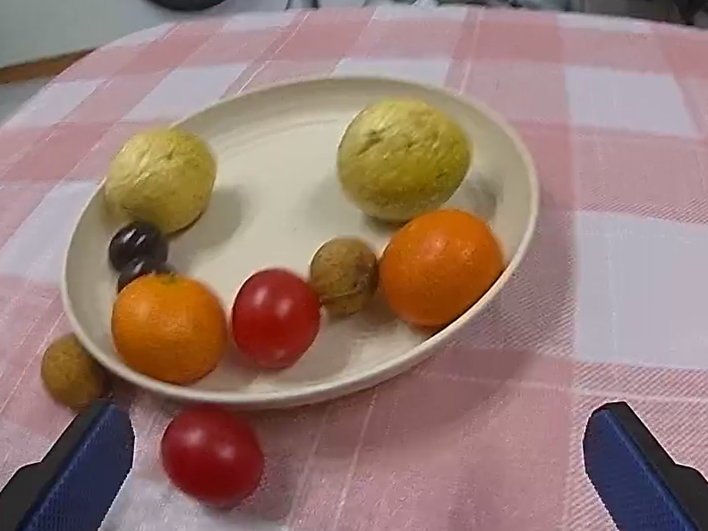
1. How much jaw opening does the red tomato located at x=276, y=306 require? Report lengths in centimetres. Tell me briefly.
The true width of the red tomato located at x=276, y=306 is 2.9 centimeters.
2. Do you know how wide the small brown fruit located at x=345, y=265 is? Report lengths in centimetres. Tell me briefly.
The small brown fruit located at x=345, y=265 is approximately 2.3 centimeters in width.
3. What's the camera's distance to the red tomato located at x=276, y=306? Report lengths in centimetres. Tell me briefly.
Measured from the camera, the red tomato located at x=276, y=306 is 16.8 centimeters away.
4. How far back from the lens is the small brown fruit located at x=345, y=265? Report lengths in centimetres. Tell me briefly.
Along the camera's viewing axis, the small brown fruit located at x=345, y=265 is 18.3 centimeters out.
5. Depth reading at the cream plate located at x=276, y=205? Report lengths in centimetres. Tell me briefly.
The estimated depth of the cream plate located at x=276, y=205 from the camera is 25.0 centimeters.
